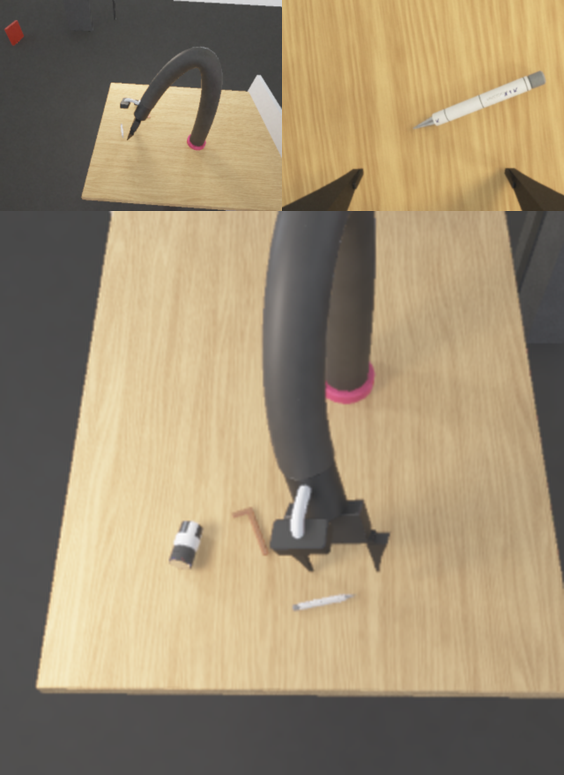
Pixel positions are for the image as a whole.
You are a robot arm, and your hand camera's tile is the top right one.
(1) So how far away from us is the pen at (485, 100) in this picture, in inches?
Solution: It's about 6.0 in away.
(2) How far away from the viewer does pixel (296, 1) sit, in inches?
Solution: Estimated at 8.9 in.
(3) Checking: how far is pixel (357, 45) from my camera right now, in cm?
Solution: 20.0 cm or so.
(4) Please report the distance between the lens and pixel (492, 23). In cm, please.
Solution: Its depth is about 16.3 cm.
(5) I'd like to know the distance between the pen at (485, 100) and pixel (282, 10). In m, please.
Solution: I get 0.192 m.
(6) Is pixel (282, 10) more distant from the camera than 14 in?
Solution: no
